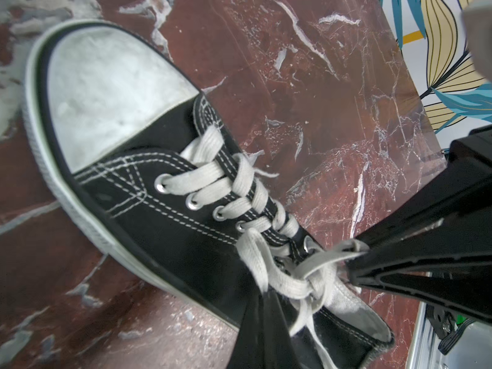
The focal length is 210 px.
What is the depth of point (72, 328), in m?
0.100
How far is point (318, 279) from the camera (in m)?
0.111
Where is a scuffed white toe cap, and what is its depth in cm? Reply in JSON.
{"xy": [113, 85], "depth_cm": 9.1}
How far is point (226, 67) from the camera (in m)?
0.176
